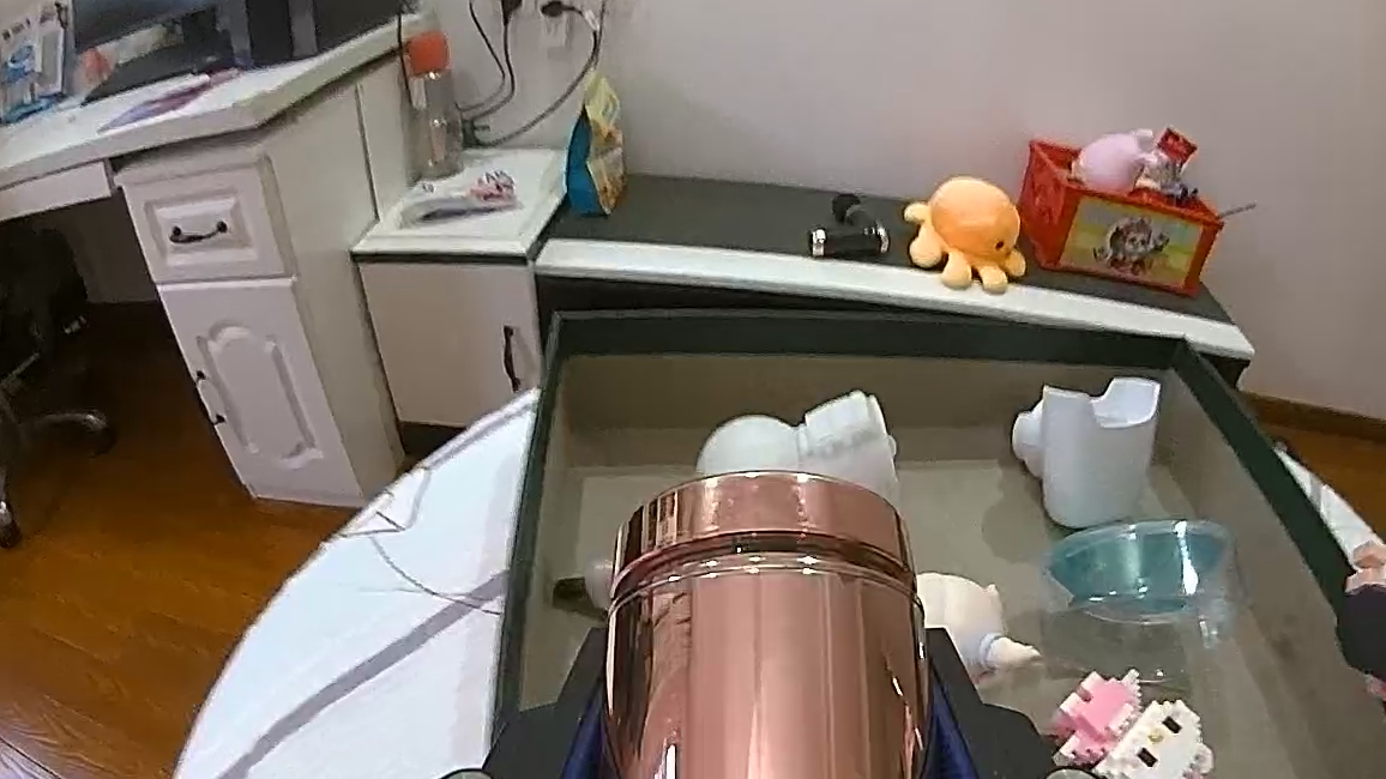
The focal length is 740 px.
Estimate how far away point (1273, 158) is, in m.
1.165
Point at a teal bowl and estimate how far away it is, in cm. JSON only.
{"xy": [1168, 568], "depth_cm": 20.7}
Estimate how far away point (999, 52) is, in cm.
110.7
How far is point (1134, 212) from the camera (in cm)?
106.9
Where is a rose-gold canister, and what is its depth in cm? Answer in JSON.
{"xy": [767, 704], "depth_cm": 8.2}
